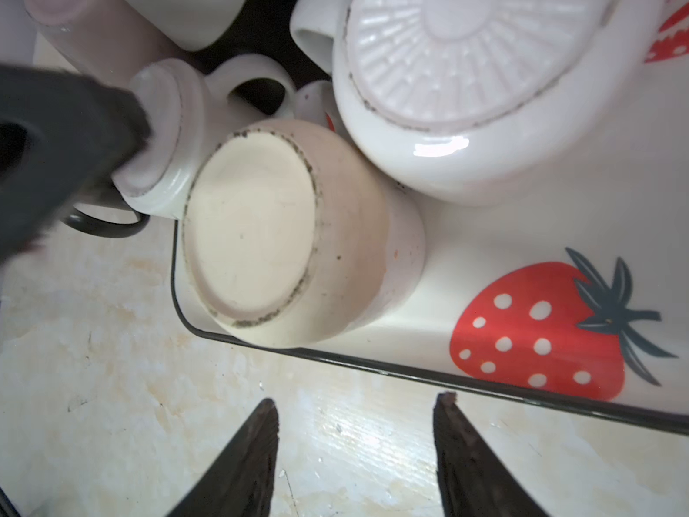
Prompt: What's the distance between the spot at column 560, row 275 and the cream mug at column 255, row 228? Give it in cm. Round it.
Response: Around 14 centimetres

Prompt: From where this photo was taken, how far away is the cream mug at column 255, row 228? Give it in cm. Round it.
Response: Around 11 centimetres

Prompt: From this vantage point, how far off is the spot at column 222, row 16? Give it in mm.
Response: Around 141 millimetres

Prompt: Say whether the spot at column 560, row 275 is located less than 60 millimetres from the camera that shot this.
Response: No

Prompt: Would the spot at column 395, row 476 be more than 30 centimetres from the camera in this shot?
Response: No

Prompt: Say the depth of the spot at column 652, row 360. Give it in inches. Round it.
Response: Around 5 inches

